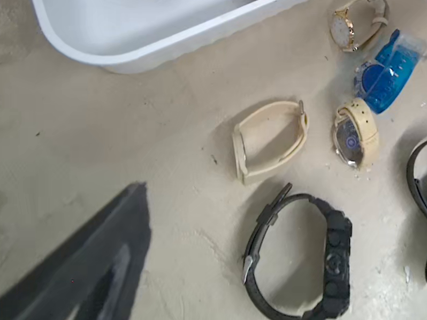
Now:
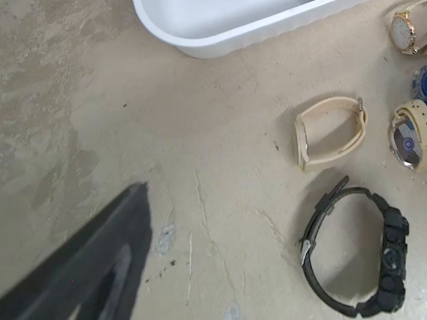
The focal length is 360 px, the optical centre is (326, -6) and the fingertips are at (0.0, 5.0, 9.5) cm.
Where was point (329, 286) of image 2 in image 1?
[275, 298]
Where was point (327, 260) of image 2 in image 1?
[272, 272]
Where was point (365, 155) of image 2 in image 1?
[308, 159]
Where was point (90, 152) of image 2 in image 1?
out of view
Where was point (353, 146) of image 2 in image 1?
[295, 152]
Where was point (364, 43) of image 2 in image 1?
[304, 43]
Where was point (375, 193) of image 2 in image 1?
[318, 198]
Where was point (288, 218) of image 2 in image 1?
[229, 235]
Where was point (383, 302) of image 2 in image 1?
[328, 308]
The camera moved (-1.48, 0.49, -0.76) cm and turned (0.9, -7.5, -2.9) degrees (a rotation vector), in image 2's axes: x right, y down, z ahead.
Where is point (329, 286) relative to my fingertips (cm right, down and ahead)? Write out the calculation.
In image 1: (275, 298)
Lens distortion: small
Without the rotation = (275, 298) rotated by (-0.9, 7.5, 2.9) degrees = (307, 302)
Shift in x = 307 - 329 = -22 px
Pixels from centre = 307 - 326 = -19 px
Depth = (focal length * move right - pixels from centre * move ahead) / shift = (360 * (-1.48) - (-19) * (-0.76)) / (-22) = (-532.8 - 14.44) / (-22) = -547.24 / (-22) = 24.9 cm
Right of the camera ~ 0.3 cm
Down from the camera ~ 18.9 cm
Offset = (right, down, depth) - fingertips = (0.3, 18.9, 24.9) - (0.0, 5.0, 9.5) = (0.3, 13.9, 15.4) cm
Between the fingers? no
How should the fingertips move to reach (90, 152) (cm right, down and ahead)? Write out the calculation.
In image 1: out of view, so can't triangulate
Estimated depth ~ 27.7 cm
Right of the camera ~ -18.2 cm
Down from the camera ~ 11.4 cm
Offset = (right, down, depth) - fingertips = (-18.2, 11.4, 27.7) - (0.0, 5.0, 9.5) = (-18.2, 6.4, 18.2) cm
Between the fingers? no
